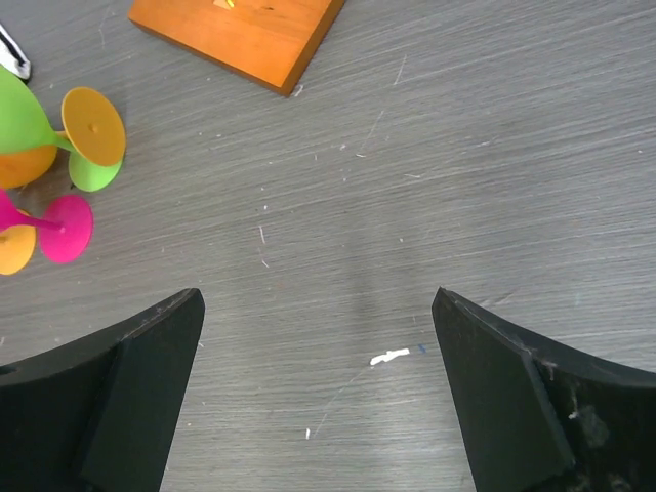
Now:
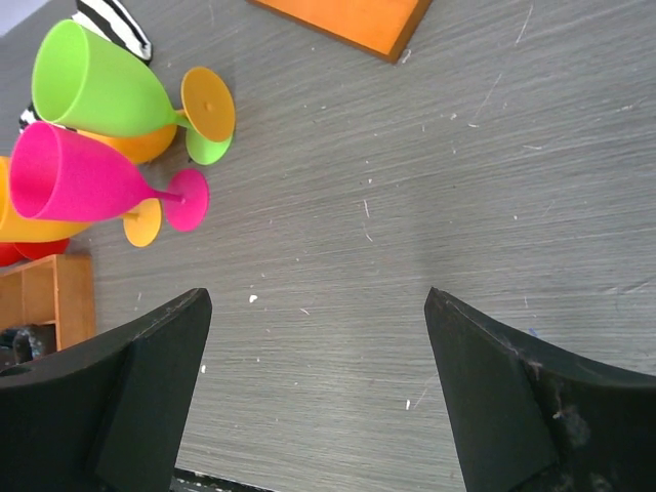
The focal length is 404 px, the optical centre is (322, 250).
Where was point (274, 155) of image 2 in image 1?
[167, 181]
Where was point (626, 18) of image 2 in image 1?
[478, 72]
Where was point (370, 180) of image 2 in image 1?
[266, 207]
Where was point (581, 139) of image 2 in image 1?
[452, 169]
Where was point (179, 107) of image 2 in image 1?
[60, 128]
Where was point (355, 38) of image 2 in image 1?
[249, 70]
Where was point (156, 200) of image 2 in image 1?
[29, 227]
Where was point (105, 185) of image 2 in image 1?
out of view
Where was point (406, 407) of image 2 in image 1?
[306, 436]
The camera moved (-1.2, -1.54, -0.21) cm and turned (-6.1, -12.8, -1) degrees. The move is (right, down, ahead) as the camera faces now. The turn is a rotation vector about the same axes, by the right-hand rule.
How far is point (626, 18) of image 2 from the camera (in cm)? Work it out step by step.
Same point in image 1: (478, 72)
Lens distortion: small
With the camera's turn undone = (478, 72) rotated by (6.1, 12.8, 1) degrees = (612, -6)
Disparity in y = -6 - 18 = -24 px
Pixels from centre = -6 - 250 = -256 px
Depth = (focal length × move down - pixels from centre × move ahead) / disparity = (404 × (-1.54) - (-256) × (-0.21)) / (-24) = (-622.16 - 53.76) / (-24) = -675.92 / (-24) = 28.2 cm
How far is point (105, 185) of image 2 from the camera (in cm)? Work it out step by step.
Same point in image 1: out of view, so can't triangulate
Estimated depth ≈ 35.0 cm
